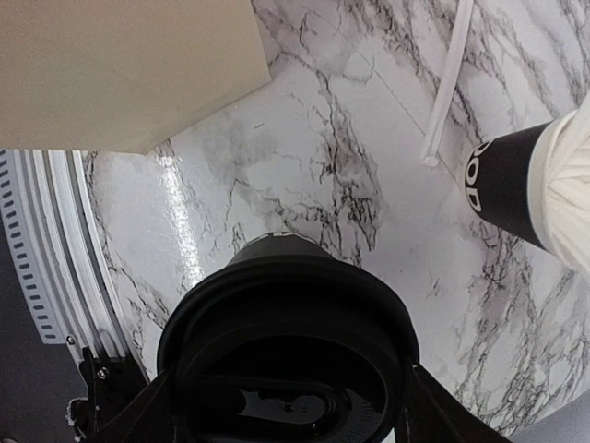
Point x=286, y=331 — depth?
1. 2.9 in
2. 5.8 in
1.
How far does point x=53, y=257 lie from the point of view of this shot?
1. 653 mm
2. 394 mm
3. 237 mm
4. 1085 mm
3.
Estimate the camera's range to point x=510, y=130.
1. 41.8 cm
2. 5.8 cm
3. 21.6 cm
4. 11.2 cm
3.
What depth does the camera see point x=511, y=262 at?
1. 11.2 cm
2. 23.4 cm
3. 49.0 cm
2.
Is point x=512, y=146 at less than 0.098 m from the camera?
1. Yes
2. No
2.
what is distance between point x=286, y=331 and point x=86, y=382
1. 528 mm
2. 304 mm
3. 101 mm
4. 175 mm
2.
